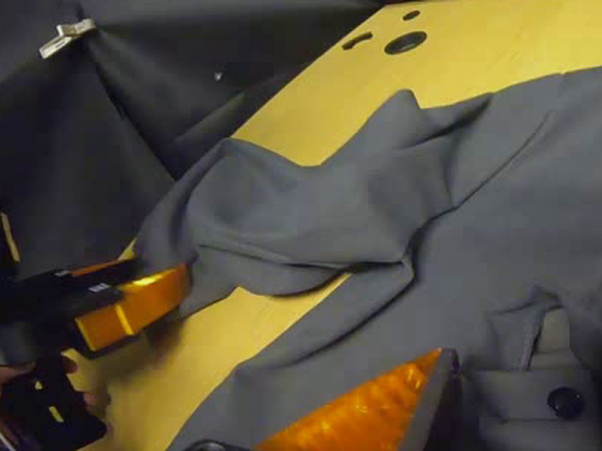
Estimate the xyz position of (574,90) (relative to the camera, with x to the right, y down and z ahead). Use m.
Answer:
(0.191, -0.110, 0.283)

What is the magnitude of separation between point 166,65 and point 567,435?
751 millimetres

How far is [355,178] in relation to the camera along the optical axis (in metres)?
0.273

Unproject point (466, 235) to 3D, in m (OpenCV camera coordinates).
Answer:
(0.097, 0.008, 0.269)

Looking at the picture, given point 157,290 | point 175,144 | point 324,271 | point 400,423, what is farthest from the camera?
point 175,144

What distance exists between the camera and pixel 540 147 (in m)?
0.281

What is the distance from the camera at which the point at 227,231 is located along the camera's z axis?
0.315 metres

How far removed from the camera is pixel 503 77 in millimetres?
360

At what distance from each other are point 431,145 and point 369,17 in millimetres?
462

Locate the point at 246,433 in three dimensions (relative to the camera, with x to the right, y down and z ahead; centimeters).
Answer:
(-4.4, 12.7, 24.2)

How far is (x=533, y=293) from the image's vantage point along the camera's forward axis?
0.703ft

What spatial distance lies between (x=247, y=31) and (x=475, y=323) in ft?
2.093

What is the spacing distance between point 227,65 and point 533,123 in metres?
0.576

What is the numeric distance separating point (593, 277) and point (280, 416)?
0.187 meters

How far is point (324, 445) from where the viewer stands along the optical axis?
0.102 m

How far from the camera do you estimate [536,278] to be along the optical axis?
21.9 centimetres

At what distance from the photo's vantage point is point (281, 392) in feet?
0.848

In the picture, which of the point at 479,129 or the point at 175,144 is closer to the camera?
the point at 479,129

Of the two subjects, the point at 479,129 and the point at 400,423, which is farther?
the point at 479,129

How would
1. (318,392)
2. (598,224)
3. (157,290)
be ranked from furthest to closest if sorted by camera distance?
(157,290)
(318,392)
(598,224)

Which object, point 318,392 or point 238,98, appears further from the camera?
point 238,98

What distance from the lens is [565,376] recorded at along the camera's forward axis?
0.165 m

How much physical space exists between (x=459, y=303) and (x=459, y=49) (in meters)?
0.324
